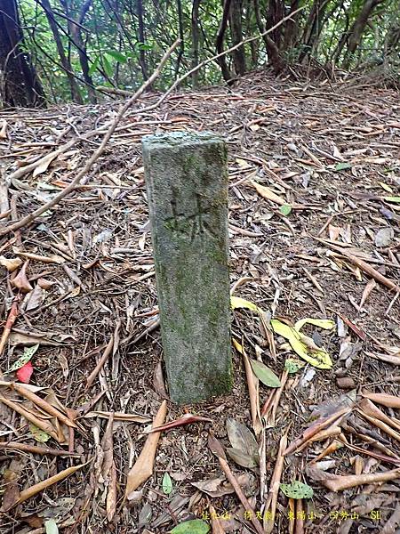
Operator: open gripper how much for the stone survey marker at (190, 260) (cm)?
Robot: ~8.9 cm
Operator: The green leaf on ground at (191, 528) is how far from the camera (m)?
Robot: ~0.671 m
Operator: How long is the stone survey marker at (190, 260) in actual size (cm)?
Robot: ~33.1 cm
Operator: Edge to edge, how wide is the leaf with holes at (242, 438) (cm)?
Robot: ~3.2 cm
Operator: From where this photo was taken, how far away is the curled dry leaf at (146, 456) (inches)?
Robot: ~28.5 in
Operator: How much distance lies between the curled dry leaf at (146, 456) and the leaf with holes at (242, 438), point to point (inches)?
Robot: ~5.3 in
